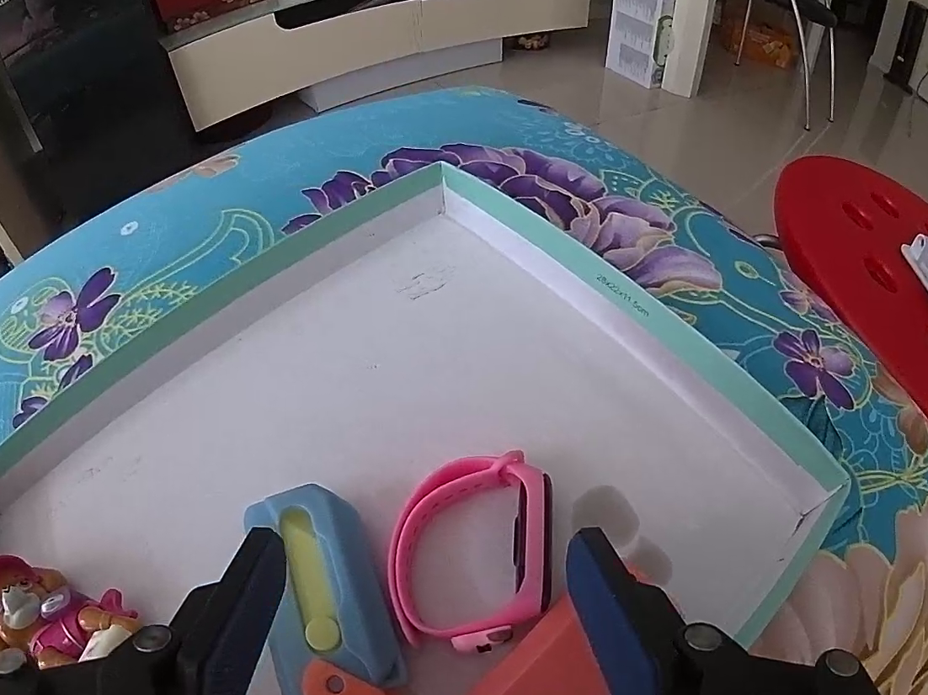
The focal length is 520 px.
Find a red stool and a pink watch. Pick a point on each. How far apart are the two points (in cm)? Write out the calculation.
Red stool: at (843, 218), depth: about 26.0 cm
Pink watch: at (468, 476), depth: about 16.6 cm
Difference across the image: about 32.6 cm
Depth difference = 26.0 - 16.6 = 9.4 cm
Total distance = sqrt(difference across the image^2 + depth difference^2) = sqrt(32.6^2 + 9.4^2) = 33.9 cm
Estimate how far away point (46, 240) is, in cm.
92.1
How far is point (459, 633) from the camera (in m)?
0.139
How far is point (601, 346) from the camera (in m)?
0.207
